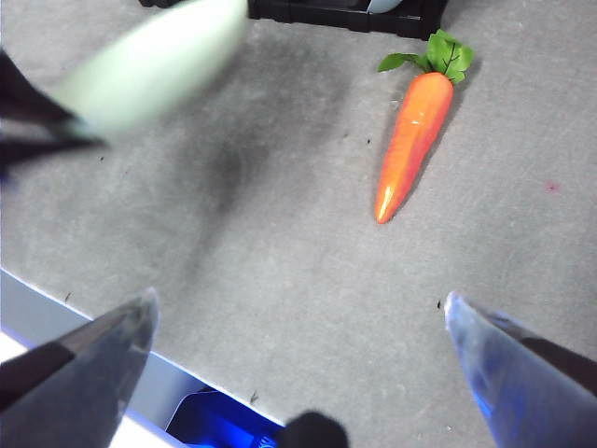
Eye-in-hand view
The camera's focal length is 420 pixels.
Is the spot at pixel (x=15, y=336) nearer to the camera than the spot at pixel (x=10, y=208), or the other way round? -> The spot at pixel (x=15, y=336)
Of the spot at pixel (x=454, y=353) and the spot at pixel (x=82, y=234), which lies nearer to the camera? -> The spot at pixel (x=454, y=353)
Say the depth of the spot at pixel (x=264, y=138). -> Roughly 42.9 centimeters
What's the range from the camera to the spot at pixel (x=103, y=301)? -> Roughly 39.9 centimeters
depth of the spot at pixel (x=270, y=373) -> Roughly 33.6 centimeters
how far the spot at pixel (x=10, y=208) from the spot at pixel (x=264, y=138) -> Roughly 30.4 centimeters
